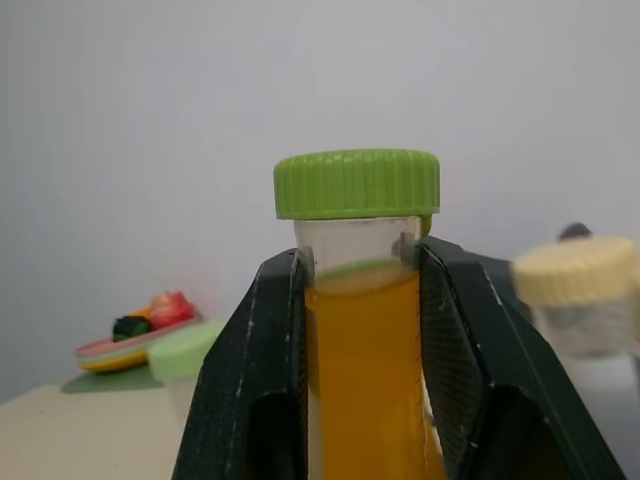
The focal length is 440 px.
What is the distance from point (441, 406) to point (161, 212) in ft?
2.53

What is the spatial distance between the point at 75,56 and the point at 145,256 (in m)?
0.40

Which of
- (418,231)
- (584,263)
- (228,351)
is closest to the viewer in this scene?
(228,351)

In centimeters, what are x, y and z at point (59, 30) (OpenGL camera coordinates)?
(-49.3, 39.6, -80.6)

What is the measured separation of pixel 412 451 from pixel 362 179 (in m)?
0.06

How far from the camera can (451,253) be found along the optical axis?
0.09 m

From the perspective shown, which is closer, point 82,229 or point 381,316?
point 381,316

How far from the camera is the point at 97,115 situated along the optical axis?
804mm

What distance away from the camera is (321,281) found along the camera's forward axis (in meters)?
0.09

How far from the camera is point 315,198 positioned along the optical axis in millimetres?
80

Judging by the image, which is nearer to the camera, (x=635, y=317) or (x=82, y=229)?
(x=635, y=317)

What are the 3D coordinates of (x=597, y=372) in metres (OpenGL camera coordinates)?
(0.091, -0.043, -0.145)

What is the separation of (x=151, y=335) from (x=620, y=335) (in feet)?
2.16

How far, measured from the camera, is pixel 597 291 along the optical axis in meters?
0.14

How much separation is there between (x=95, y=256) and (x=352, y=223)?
0.91 m

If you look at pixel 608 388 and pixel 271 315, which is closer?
pixel 271 315

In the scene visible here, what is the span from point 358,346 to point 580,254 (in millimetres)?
94

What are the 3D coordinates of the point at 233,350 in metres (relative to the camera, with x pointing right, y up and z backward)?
(-0.013, -0.016, -0.065)

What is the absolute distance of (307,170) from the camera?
0.08 metres

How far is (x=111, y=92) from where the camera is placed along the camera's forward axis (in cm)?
78.6

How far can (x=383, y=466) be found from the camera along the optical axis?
0.285ft

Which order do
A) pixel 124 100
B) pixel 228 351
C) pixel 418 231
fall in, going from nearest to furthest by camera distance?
1. pixel 228 351
2. pixel 418 231
3. pixel 124 100

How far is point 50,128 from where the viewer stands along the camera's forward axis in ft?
2.81
